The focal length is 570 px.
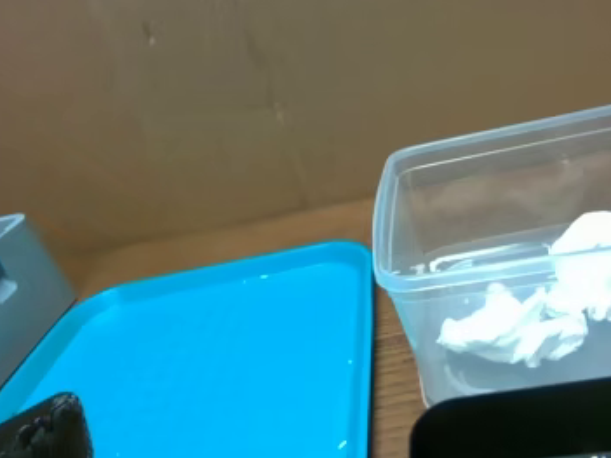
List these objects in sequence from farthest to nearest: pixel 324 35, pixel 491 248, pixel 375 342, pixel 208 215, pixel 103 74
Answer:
pixel 208 215, pixel 103 74, pixel 324 35, pixel 491 248, pixel 375 342

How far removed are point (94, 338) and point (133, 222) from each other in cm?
20.4

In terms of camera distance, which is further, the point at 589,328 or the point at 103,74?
the point at 103,74

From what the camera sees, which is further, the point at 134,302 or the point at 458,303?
the point at 134,302

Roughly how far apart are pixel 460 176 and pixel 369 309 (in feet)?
0.406

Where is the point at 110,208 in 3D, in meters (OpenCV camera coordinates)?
(-0.232, -0.025, 0.701)

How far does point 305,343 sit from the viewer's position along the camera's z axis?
0.429 m

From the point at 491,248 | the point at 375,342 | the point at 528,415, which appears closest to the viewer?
the point at 528,415

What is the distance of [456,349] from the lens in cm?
29.5

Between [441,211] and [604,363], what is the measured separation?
191 millimetres

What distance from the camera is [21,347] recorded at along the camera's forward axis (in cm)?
53.9

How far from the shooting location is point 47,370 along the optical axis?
507 millimetres

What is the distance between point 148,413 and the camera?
41.5 cm

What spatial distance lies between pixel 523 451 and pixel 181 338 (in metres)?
0.300

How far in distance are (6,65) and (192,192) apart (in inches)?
9.28

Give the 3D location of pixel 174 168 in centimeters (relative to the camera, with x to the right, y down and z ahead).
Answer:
(-14.7, -7.0, 66.1)

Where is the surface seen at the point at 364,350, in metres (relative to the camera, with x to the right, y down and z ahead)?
(0.041, 0.083, 0.387)

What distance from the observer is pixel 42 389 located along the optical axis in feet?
1.593

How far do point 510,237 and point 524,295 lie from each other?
0.638 ft

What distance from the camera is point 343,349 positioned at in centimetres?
40.8

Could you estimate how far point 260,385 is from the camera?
403 millimetres

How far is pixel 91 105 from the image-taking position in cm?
63.8
